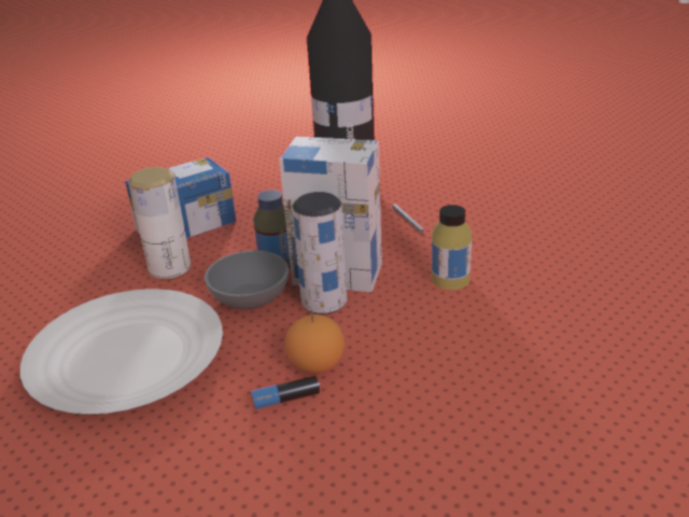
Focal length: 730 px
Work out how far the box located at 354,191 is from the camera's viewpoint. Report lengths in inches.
31.6 inches.
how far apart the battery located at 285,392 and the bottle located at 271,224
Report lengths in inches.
9.8 inches.
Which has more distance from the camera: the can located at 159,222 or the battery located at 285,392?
The can.
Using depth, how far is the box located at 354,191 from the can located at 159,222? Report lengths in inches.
9.5 inches.
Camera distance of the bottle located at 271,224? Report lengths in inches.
34.7 inches.
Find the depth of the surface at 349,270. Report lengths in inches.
33.8 inches.
